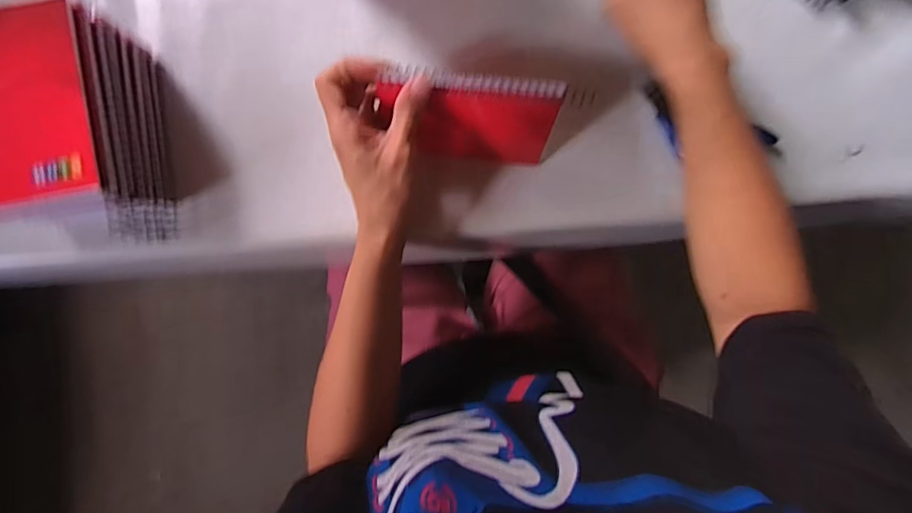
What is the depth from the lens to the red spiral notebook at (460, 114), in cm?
36.3
